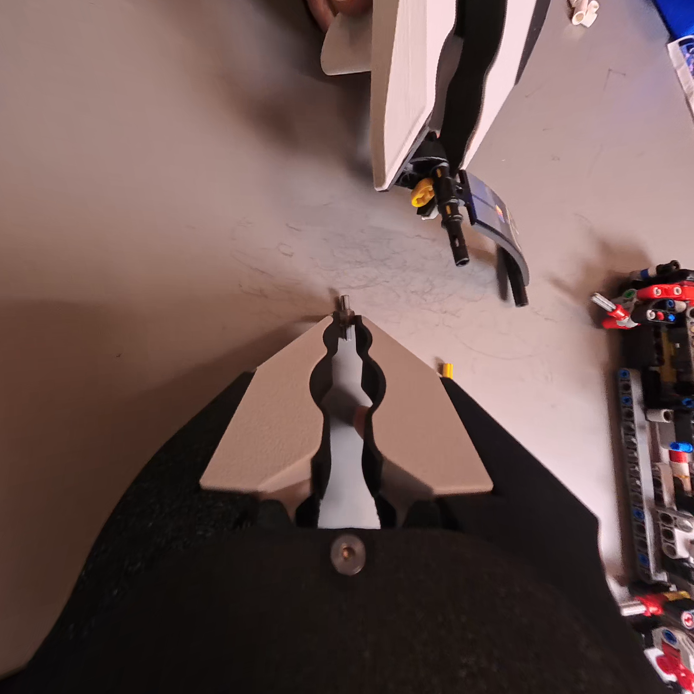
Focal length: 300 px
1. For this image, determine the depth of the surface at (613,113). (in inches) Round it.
Roughly 9 inches from the viewpoint.
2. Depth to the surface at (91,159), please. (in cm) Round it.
The camera is 14 centimetres from the surface at (91,159).
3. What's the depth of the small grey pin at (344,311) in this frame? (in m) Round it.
I'd say 0.15 metres.
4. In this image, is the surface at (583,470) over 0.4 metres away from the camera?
no
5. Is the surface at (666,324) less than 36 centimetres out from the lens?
yes
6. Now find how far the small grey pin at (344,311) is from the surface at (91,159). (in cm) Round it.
Close to 14 centimetres.
